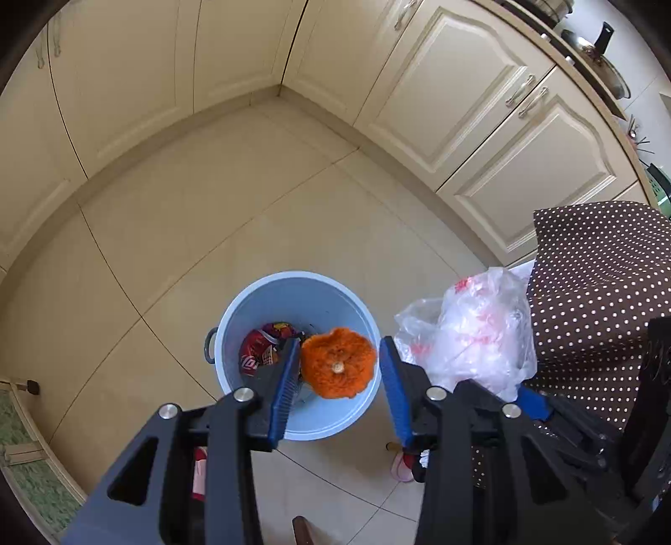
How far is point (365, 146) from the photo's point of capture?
0.918 metres

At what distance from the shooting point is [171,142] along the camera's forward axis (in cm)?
67.7

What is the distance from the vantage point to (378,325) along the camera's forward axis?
0.688m

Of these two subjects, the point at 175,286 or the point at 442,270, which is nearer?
the point at 175,286

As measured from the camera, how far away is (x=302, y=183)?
78.5 centimetres

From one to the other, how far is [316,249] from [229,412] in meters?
0.658

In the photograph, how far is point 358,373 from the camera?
0.111 meters

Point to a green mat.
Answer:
(25,440)

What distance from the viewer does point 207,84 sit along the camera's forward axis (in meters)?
0.593

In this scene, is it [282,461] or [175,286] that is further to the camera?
[175,286]

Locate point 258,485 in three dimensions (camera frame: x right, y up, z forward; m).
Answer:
(-0.182, -0.472, 0.434)

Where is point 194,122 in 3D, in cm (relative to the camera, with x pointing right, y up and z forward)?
(-51.7, 57.1, 69.7)

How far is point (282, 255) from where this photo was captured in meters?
0.669

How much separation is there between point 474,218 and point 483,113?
390 mm

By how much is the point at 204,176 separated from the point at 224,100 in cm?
35.0

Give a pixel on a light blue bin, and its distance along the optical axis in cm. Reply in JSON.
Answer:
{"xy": [269, 294], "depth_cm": 39.8}

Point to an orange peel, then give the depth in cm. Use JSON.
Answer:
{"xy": [338, 363], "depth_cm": 11.4}

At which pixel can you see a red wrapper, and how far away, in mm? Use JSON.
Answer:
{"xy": [258, 354], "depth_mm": 514}

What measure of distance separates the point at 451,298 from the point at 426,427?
0.114m

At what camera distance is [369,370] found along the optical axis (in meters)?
0.112

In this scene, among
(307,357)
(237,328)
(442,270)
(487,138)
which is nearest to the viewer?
(307,357)
